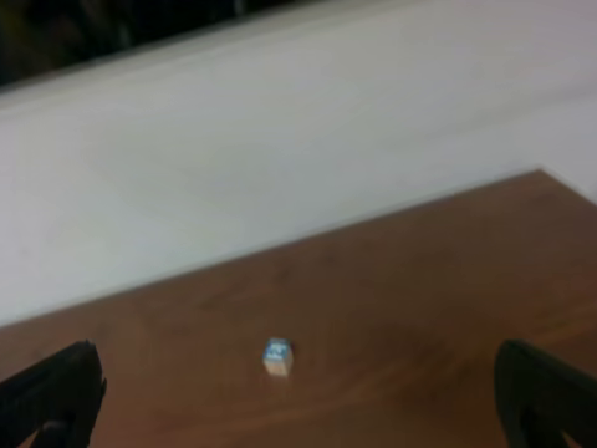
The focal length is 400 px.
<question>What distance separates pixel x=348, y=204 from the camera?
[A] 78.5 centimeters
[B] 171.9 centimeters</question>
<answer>A</answer>
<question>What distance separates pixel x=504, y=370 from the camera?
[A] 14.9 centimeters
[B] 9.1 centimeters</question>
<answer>B</answer>
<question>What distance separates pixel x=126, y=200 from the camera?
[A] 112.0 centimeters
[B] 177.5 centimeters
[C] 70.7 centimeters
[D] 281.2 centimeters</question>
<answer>C</answer>
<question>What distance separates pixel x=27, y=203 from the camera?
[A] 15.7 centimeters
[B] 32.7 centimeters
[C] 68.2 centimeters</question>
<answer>C</answer>
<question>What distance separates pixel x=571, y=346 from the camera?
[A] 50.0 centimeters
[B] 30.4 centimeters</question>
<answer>A</answer>
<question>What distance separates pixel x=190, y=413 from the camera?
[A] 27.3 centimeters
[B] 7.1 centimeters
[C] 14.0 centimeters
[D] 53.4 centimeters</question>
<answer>D</answer>
